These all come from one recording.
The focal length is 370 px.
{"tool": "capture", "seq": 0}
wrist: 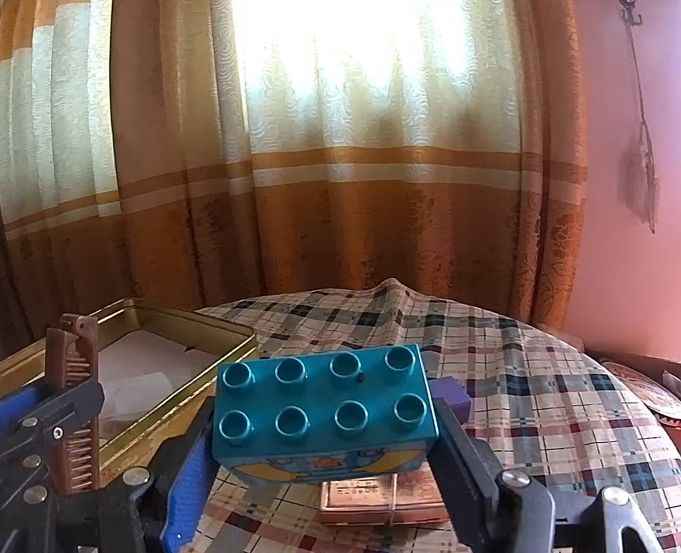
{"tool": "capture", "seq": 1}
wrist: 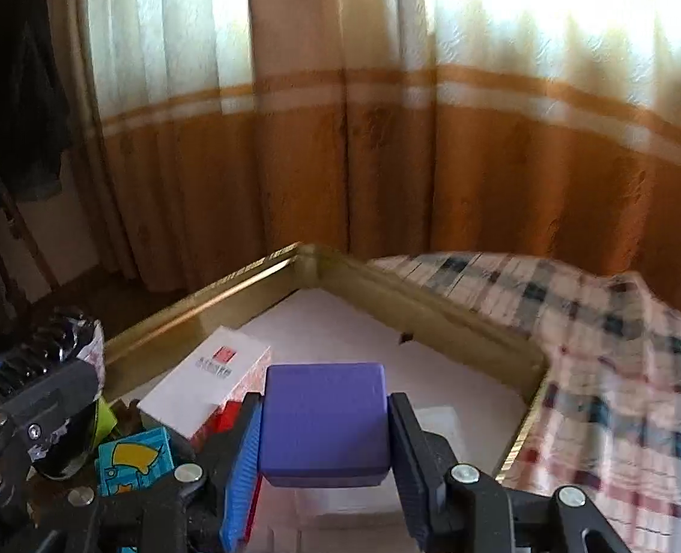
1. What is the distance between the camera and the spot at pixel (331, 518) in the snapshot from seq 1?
13.0 centimetres
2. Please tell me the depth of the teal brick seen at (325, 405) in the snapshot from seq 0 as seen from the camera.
9.4 centimetres
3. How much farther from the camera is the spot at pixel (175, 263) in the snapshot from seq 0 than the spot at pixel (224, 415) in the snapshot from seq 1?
60.5 centimetres
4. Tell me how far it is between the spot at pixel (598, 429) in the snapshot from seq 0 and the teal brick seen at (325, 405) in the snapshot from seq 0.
22.7 centimetres
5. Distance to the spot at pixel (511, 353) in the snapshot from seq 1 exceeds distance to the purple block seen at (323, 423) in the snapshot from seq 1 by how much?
9.2 centimetres
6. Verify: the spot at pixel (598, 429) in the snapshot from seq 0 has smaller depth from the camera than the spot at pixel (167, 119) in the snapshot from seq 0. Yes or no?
yes
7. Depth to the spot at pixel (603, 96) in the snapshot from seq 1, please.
39.8 centimetres
